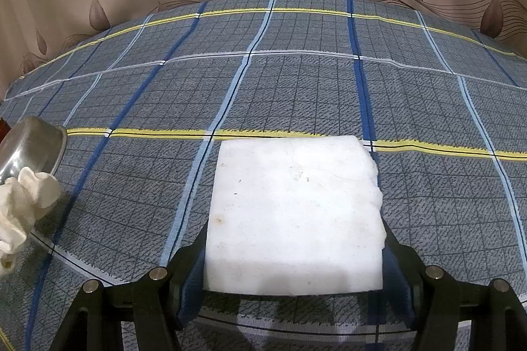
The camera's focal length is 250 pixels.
Which is farther away in this picture, the white foam block at (295, 224) or the plaid bedspread at (494, 183)? Answer in a sentence. Seen from the camera, of the white foam block at (295, 224) and the plaid bedspread at (494, 183) the further one is the plaid bedspread.
I'm curious how wide the white foam block at (295, 224) is. I need it in cm. Tell me briefly. The white foam block at (295, 224) has a width of 7.0cm.
